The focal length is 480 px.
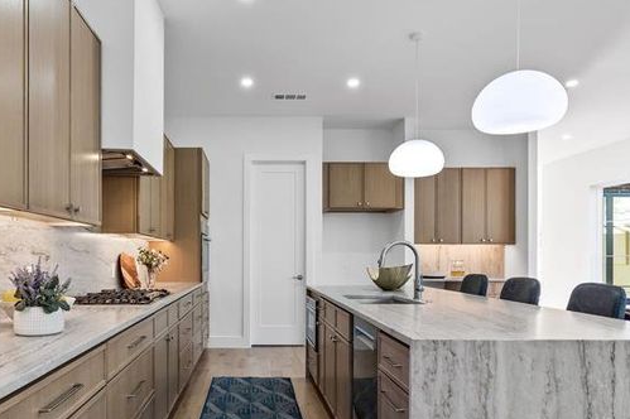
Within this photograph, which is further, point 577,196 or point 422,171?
point 577,196

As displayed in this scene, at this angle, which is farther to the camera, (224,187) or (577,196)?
(577,196)

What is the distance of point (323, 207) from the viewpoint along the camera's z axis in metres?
6.53

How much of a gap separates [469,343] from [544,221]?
882 centimetres

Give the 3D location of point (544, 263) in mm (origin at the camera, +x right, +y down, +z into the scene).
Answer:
(4172, 1052, 9513)

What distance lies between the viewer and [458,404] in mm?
1557

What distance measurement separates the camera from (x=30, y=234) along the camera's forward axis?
226 centimetres

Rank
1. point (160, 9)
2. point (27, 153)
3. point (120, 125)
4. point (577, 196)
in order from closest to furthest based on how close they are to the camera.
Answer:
point (27, 153)
point (120, 125)
point (160, 9)
point (577, 196)

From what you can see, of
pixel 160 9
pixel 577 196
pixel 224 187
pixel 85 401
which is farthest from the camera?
pixel 577 196

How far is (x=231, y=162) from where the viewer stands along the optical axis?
239 inches

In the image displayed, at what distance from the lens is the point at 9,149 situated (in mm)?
1604

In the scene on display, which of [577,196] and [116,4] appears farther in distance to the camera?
[577,196]

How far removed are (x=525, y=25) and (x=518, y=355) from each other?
3.31 meters

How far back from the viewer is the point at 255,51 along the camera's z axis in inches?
170

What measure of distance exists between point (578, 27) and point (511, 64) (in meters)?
0.83

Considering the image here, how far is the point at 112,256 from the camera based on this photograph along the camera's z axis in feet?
11.8

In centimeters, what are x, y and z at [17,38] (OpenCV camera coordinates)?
(-109, -62, 170)

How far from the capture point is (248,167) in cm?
607

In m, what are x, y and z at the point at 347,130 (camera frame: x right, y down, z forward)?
(0.40, -1.05, 6.90)

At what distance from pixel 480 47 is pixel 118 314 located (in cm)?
384

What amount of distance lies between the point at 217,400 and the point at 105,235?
1.52 metres

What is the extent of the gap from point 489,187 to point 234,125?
3.52 m

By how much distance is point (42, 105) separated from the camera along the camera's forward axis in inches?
74.7
